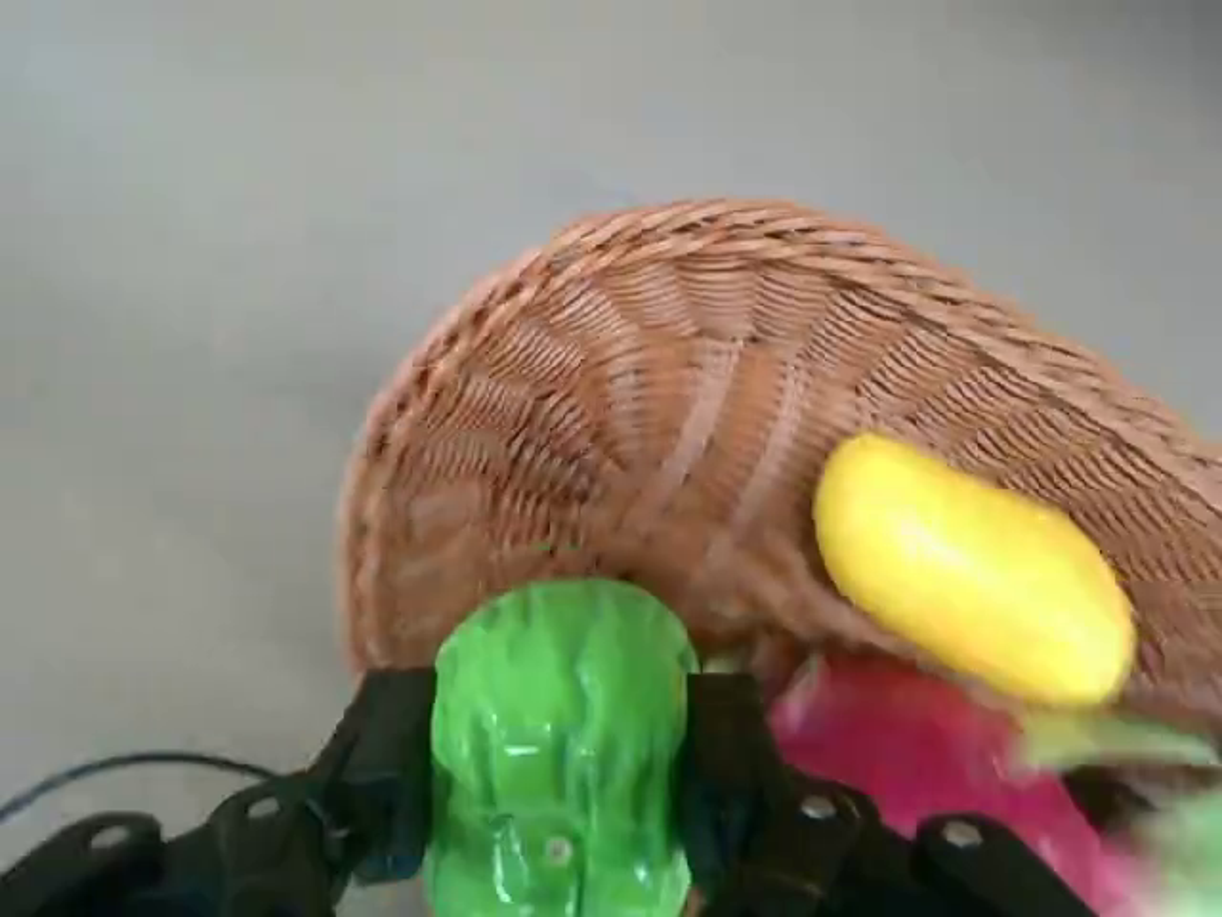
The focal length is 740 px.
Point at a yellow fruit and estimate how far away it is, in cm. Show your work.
Pixel: (982, 574)
Endpoints: (814, 506), (1134, 646)
Apparent size = √((1134 - 814)² + (646 - 506)²) = 349 px
Physical size ≈ 11.3 cm
Distance from the camera = focal length · physical size / apparent size = 740 · 11.3 / 349 = 24.0 cm
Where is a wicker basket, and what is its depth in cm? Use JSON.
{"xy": [631, 405], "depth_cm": 28.7}
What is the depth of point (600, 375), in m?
0.284
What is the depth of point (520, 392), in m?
0.275
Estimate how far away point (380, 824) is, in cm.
10.7
